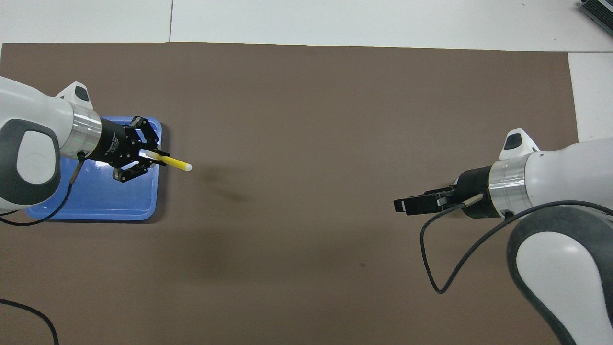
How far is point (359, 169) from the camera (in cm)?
88.7
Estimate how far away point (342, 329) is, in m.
0.824
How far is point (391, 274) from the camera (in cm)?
84.9
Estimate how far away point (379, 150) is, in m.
0.895
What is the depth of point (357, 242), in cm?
85.6
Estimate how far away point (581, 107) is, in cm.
92.0
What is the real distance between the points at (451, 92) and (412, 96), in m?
0.109
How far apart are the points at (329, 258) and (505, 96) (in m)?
0.670
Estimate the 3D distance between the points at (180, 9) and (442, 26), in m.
0.753
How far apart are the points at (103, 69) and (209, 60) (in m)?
0.296
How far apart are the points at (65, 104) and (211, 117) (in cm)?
42.0
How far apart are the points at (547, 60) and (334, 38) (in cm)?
61.1
